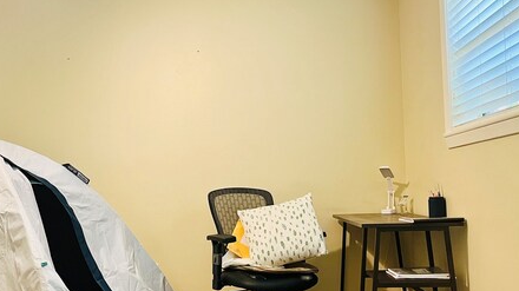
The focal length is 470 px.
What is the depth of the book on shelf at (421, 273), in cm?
229.3
